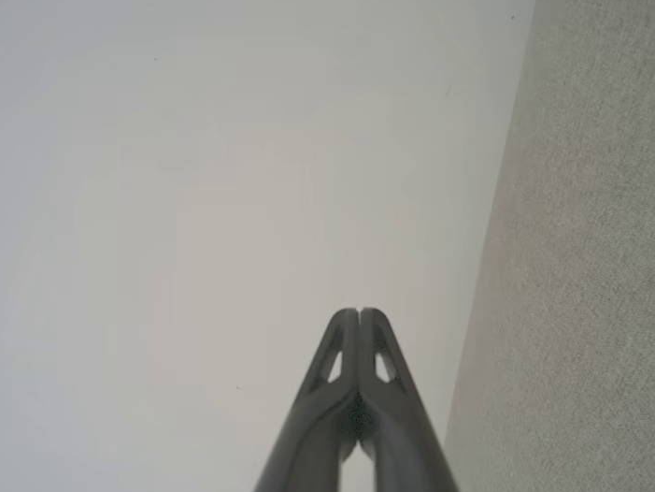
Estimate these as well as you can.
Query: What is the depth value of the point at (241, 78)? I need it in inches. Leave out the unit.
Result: 21.4
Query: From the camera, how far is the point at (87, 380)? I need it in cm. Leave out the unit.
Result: 72.5
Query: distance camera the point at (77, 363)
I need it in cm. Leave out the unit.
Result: 71.1
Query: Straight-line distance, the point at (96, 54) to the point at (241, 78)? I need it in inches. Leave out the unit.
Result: 6.4
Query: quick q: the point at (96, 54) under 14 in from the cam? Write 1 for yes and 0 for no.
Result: 0
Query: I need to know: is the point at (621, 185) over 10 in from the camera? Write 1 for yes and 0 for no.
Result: 0
